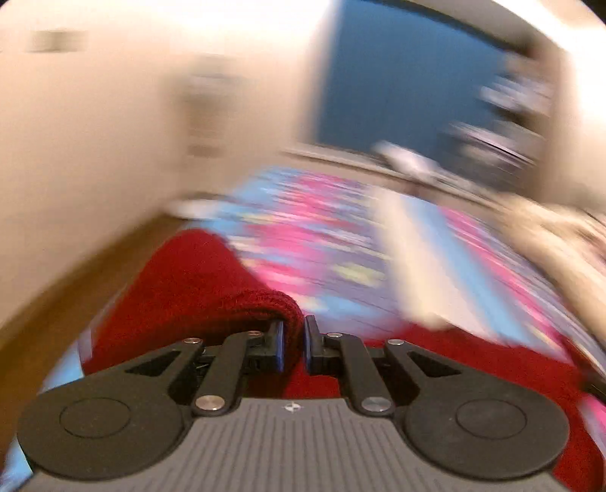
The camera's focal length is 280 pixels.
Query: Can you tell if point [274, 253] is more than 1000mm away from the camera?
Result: nope
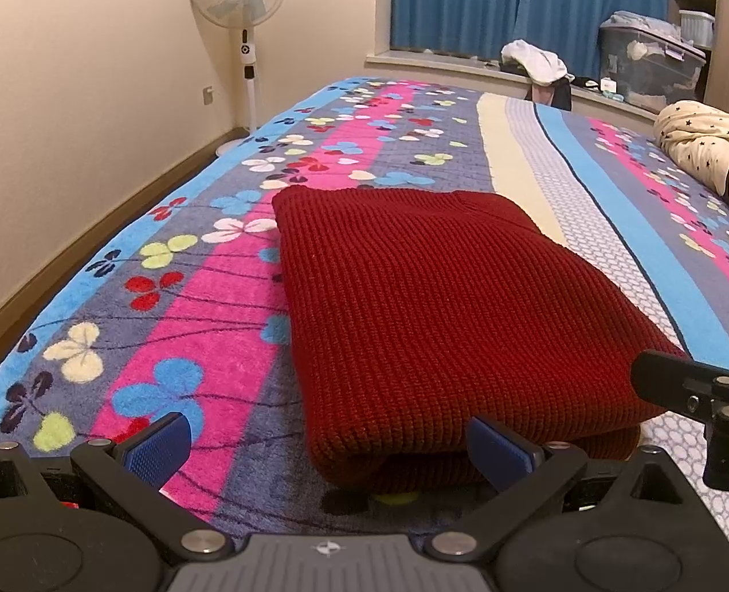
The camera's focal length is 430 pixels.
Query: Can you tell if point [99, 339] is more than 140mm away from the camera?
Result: yep
